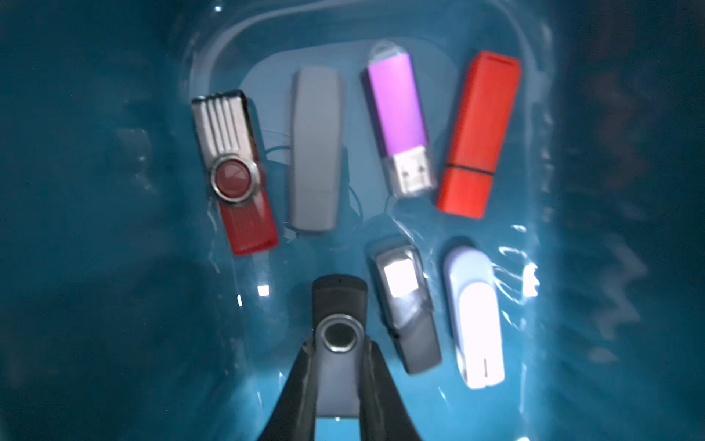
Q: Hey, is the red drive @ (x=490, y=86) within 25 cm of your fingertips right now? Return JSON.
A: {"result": true}
